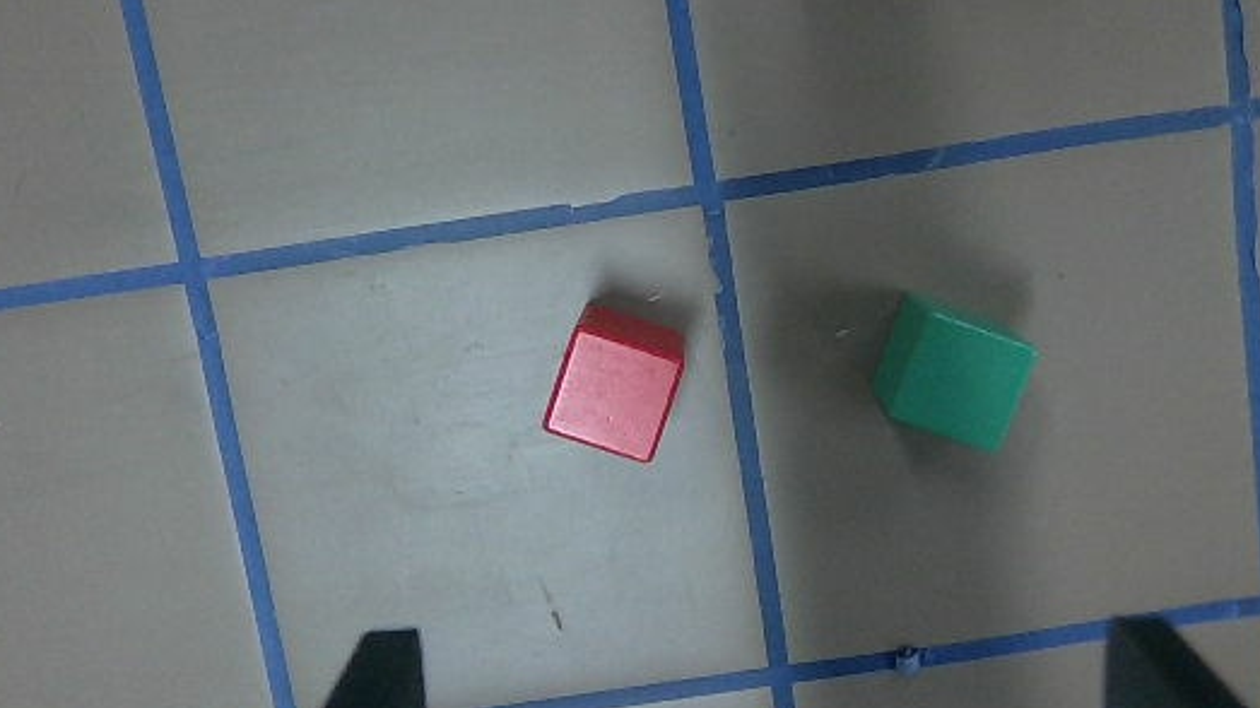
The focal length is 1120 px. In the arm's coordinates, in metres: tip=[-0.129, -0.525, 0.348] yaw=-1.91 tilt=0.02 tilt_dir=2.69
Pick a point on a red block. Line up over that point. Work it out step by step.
Red block: at (622, 369)
Where the gripper would land: (703, 270)
Error right in the picture ≈ -0.036 m
Error up in the picture ≈ -0.034 m
Picture right, in the arm's axes = (cos(yaw), sin(yaw)) = (cos(-1.91), sin(-1.91)) = (-0.333, -0.943)
Picture up, in the arm's axes = (-sin(yaw), cos(yaw)) = (0.943, -0.333)
Move = error right × picture right + error up × picture up = -0.036 × (-0.333, -0.943) + (-0.034) × (0.943, -0.333) = (-0.020, 0.045) m
Target = tip + move = (-0.129, -0.525) + (-0.020, 0.045) = (-0.149, -0.480) m
Length of the move = √((-0.020)² + 0.045²) = 0.049 m
Lined up already (within 0.02 m)? 0.049 ≥ 0.02, so no
